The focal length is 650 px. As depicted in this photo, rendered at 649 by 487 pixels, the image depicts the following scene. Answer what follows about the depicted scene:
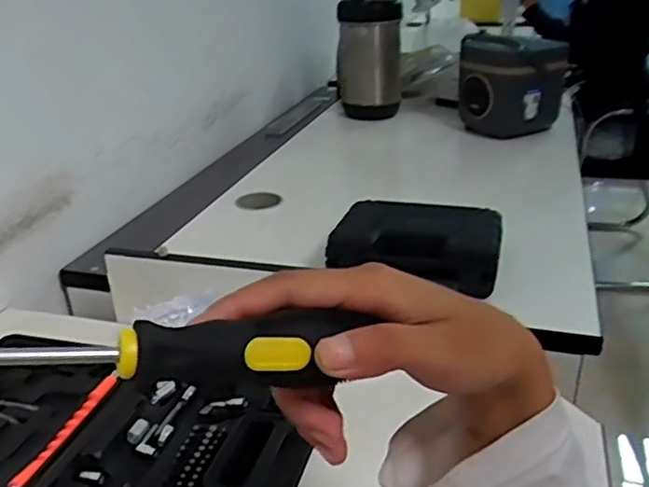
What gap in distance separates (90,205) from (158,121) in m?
0.248

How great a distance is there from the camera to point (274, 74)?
55.72 inches

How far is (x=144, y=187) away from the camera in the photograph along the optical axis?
1.078 meters

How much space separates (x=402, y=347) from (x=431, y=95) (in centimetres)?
157.9

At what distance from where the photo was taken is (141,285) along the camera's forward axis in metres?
0.734

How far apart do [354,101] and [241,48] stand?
0.422 meters

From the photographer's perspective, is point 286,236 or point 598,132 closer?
point 286,236

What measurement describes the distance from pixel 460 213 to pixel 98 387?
1.637 feet

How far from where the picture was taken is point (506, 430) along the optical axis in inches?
12.15

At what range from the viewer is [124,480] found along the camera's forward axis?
0.526m

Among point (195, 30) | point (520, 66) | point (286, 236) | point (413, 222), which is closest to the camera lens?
point (413, 222)

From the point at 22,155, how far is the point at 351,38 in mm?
997

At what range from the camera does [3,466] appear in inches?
20.95

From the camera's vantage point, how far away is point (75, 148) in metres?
0.920

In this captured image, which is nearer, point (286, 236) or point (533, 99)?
point (286, 236)

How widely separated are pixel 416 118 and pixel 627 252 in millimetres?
1342

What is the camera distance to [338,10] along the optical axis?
154.3 cm

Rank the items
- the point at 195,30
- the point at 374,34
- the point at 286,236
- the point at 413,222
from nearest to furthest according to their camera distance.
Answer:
the point at 413,222
the point at 286,236
the point at 195,30
the point at 374,34

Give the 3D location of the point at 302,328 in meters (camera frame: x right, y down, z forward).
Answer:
(-0.008, 0.033, 0.249)

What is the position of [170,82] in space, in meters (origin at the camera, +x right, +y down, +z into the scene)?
(-0.276, -0.288, 1.162)

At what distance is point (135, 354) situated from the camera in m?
0.226

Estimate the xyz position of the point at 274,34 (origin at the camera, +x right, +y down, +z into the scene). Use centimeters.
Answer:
(-10.4, -43.4, 135.2)

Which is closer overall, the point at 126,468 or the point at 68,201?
the point at 126,468
